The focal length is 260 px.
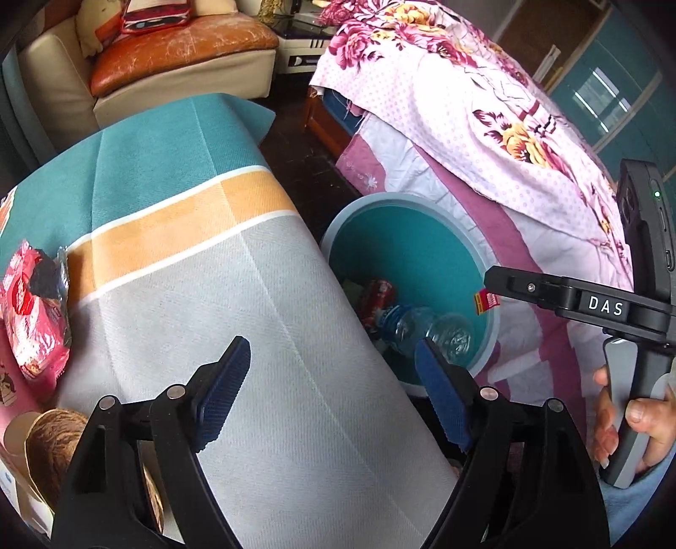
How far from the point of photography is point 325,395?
0.145 meters

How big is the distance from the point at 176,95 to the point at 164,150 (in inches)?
26.77

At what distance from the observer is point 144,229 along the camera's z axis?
0.501ft

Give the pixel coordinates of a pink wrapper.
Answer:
[33,308]

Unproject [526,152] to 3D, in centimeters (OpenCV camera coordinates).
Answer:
(27.0, -16.9, 25.2)

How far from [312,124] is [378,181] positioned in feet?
1.143

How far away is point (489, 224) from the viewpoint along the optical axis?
0.349 meters

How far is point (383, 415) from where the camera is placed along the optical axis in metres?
0.148

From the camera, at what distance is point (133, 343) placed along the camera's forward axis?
0.406 ft

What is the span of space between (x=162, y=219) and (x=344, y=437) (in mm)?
195

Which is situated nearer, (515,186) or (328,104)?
(515,186)

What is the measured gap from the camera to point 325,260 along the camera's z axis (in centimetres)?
18.6

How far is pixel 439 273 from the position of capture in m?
0.372

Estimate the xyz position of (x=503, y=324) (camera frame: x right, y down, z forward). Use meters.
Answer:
(0.322, 0.092, 0.401)

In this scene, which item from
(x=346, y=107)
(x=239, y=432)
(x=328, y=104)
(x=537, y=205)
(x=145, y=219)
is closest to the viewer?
(x=239, y=432)

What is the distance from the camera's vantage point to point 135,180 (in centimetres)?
16.5

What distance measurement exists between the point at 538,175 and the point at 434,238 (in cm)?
18.0

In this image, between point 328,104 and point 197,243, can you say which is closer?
point 197,243

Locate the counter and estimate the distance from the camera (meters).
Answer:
[202, 261], 0.157 meters
